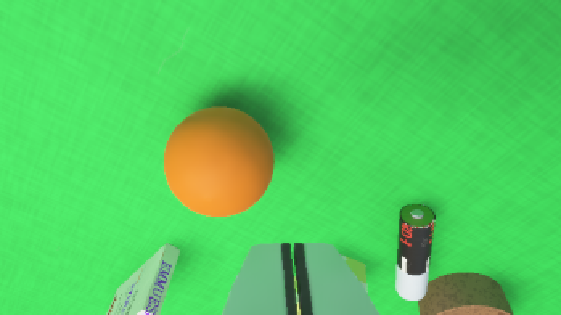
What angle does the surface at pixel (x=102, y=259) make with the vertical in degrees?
90

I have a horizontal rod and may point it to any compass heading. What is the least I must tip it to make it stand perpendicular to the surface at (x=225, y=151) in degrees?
39

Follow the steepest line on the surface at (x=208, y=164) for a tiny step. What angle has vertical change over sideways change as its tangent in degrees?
36

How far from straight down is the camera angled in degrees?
38

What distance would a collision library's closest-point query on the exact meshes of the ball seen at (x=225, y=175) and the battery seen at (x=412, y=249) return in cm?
6

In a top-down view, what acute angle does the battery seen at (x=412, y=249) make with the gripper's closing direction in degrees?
81

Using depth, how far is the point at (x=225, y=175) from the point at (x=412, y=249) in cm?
9

